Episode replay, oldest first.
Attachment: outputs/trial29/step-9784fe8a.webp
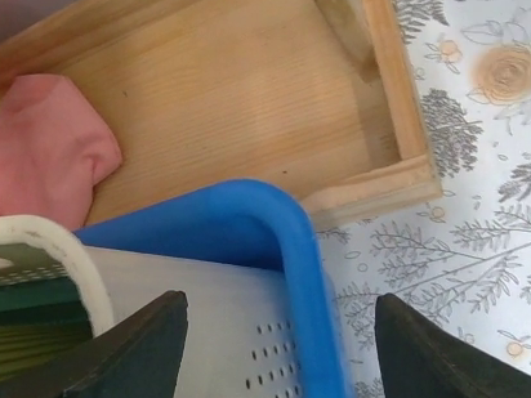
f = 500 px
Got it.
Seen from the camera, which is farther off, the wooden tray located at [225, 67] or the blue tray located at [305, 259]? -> the wooden tray
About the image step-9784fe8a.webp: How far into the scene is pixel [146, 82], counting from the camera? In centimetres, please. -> 45.5 cm
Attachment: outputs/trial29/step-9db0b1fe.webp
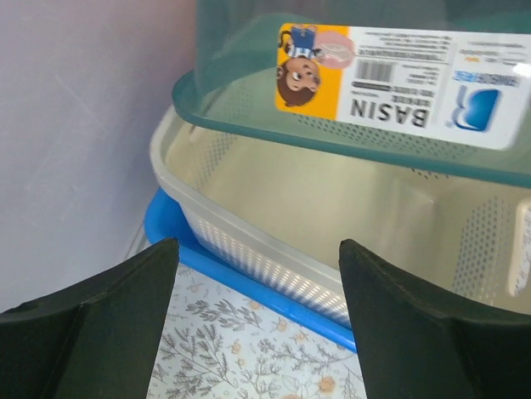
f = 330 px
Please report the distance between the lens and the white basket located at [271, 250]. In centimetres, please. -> 27.3 cm
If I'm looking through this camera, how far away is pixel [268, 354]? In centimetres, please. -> 44.5 cm
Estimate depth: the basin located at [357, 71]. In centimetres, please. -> 17.0 cm
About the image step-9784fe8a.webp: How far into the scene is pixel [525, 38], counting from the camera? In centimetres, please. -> 32.5 cm
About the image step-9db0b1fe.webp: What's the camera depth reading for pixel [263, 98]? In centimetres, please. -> 20.3 cm
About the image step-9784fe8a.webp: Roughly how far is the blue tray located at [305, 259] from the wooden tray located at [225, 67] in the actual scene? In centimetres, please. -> 24.0 cm
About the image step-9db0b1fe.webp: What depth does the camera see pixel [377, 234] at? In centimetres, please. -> 47.9 cm
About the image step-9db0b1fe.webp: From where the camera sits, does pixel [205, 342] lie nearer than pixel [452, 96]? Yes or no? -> no
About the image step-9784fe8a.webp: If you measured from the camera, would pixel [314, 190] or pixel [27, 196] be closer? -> pixel [314, 190]
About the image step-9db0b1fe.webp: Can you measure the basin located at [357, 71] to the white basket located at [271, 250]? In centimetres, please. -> 15.5 cm
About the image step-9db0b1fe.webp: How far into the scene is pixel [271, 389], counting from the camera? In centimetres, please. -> 43.0 cm
